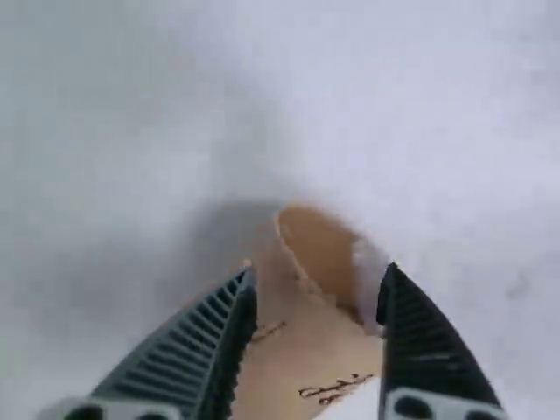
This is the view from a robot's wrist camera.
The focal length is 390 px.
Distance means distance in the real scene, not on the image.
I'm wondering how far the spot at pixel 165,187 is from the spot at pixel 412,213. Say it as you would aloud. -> five inches
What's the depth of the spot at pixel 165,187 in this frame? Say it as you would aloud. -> seven inches
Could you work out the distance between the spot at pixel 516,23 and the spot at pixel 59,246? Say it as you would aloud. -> nine inches
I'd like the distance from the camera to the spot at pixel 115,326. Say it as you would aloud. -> eight inches
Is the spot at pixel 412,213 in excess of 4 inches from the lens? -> yes
